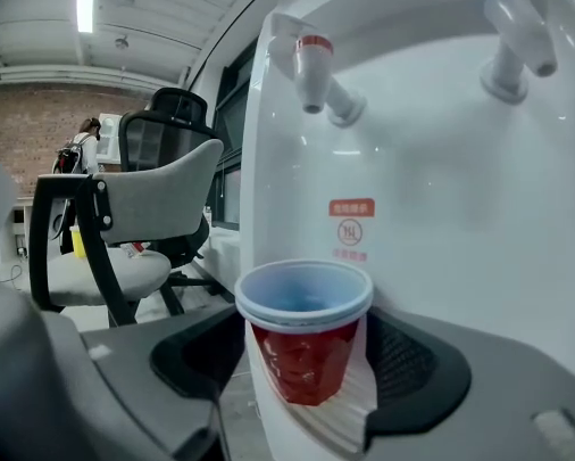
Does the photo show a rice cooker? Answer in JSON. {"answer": false}
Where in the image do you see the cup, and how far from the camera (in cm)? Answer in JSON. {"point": [306, 323], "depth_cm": 6.1}
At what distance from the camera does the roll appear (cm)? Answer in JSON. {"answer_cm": null}
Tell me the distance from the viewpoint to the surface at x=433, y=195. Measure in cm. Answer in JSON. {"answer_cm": 7.8}
